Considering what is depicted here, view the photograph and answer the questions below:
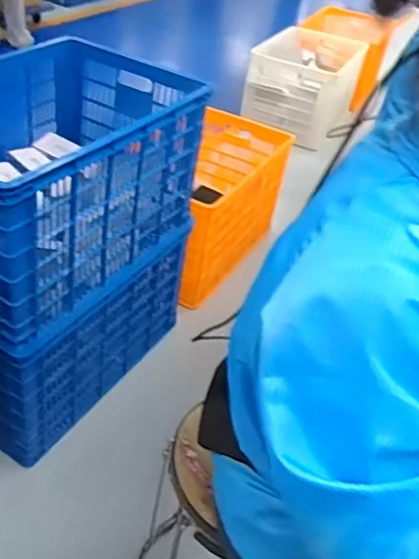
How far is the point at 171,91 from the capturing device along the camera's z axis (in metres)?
1.480

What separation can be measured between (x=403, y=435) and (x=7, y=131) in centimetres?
128.1

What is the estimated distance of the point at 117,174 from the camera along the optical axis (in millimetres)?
1180

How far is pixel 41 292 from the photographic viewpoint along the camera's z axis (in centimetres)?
112.4

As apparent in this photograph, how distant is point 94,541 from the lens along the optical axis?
1435 millimetres

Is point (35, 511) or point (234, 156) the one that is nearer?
point (35, 511)

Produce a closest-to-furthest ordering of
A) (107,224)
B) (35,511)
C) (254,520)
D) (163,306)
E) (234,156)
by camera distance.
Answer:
(254,520), (107,224), (35,511), (163,306), (234,156)

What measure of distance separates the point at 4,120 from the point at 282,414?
119.6cm

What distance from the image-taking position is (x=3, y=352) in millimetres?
1110

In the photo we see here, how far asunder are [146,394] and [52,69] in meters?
0.888

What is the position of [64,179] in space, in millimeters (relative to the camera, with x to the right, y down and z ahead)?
(-266, -184, 1031)

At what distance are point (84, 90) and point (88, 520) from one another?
43.45 inches

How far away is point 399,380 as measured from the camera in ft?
1.524

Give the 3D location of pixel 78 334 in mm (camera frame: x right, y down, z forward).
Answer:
(-300, 123, 1315)

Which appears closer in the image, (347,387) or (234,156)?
(347,387)

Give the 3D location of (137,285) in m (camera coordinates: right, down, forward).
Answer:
(-0.186, 0.013, 1.473)

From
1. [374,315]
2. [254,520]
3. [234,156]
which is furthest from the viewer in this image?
[234,156]

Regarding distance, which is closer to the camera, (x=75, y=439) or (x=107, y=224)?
(x=107, y=224)

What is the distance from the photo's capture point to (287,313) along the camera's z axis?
1.614 ft

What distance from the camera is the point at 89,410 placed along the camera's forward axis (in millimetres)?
1510

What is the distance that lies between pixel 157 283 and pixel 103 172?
1.598 feet

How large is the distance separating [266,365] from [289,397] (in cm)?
3.3

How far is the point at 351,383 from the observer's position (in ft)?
1.542
